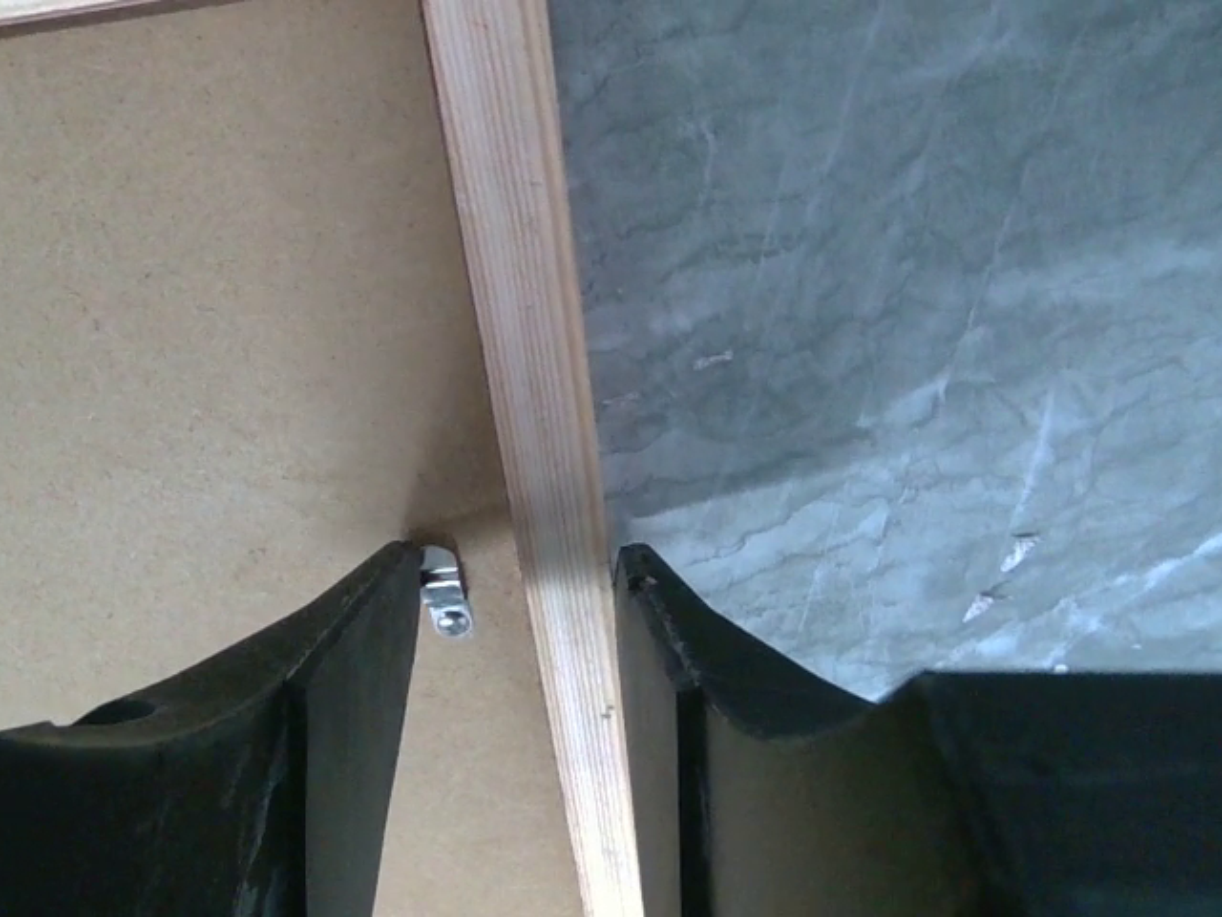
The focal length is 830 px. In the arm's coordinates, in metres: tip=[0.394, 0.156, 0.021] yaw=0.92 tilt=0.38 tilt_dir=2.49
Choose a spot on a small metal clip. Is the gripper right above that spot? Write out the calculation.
Small metal clip: pixel (447, 606)
Where the gripper would land: (518, 558)
Offset right in the image ≈ -0.014 m
Offset up in the image ≈ -0.015 m
Image right, in the arm's axes = (cos(yaw), sin(yaw)) = (cos(0.92), sin(0.92)) = (0.606, 0.796)
Image up, in the arm's axes = (-sin(yaw), cos(yaw)) = (-0.796, 0.606)
Move = offset right · image right + offset up · image up = -0.014 · (0.606, 0.796) + (-0.015) · (-0.796, 0.606) = (0.003, -0.020) m
Target = tip + move = (0.394, 0.156) + (0.003, -0.020) = (0.397, 0.136) m
Length of the move = √(0.003² + (-0.020)²) = 0.02022 m
Lined up (within 0.02 m)? 0.02022 ≥ 0.02, so no
